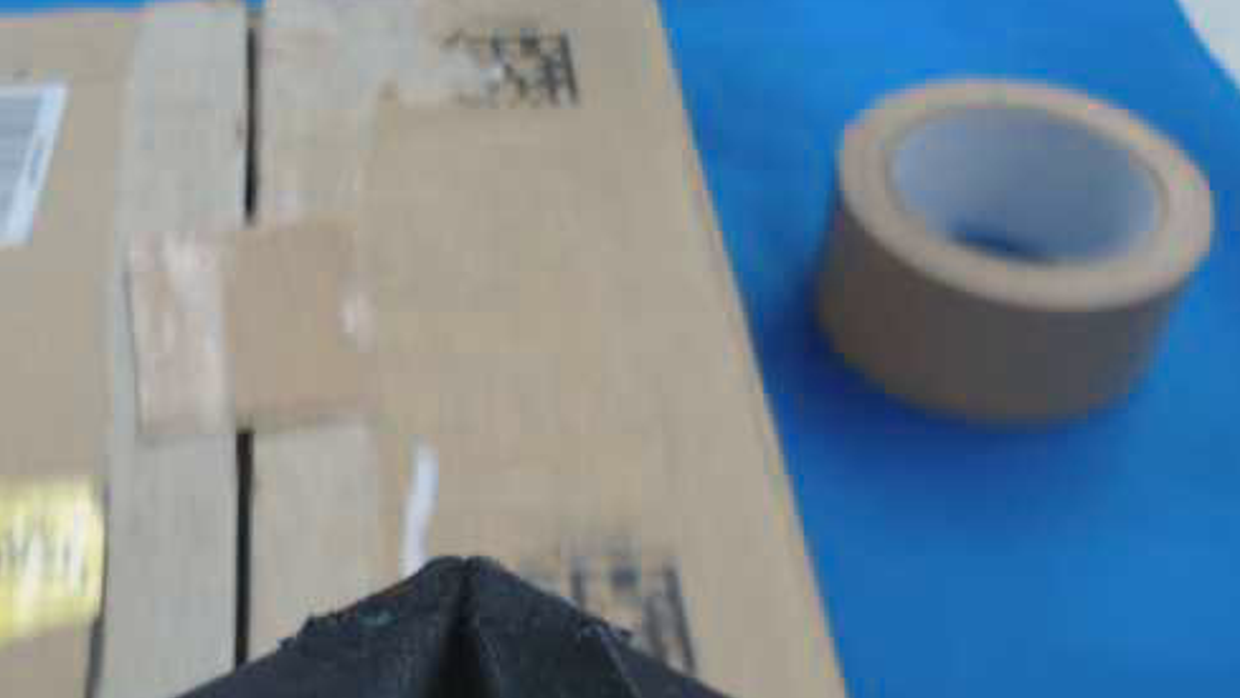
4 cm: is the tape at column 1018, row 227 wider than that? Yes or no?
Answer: yes
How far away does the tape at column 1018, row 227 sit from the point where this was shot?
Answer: 50.0 cm from the camera.
